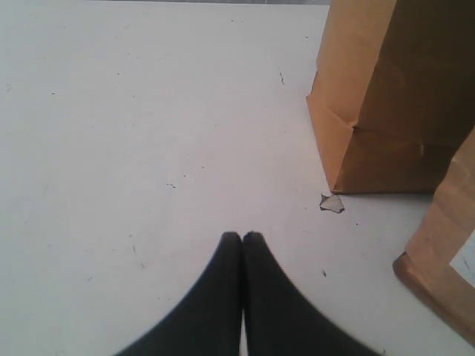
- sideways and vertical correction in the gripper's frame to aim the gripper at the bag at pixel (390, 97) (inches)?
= right by 4.1 / up by 0.9
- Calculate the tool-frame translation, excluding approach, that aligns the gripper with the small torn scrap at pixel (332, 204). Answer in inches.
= right by 3.1 / down by 2.8
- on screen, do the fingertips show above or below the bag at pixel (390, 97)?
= below
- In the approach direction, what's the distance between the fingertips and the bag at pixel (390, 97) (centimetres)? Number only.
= 15.4
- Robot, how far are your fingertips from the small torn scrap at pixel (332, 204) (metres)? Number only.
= 0.209
